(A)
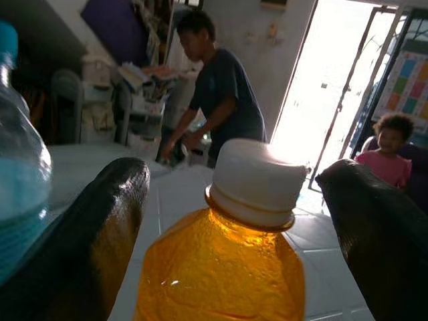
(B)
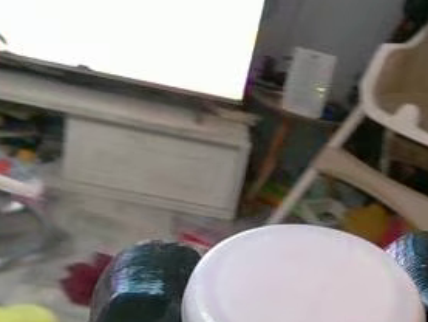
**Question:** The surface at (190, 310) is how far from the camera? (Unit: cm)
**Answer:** 6.8

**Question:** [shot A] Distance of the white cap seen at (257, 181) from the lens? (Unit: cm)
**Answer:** 7.4

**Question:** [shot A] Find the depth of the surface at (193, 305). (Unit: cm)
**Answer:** 7.9

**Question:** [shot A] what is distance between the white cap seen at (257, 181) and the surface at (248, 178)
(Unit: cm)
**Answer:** 0.3

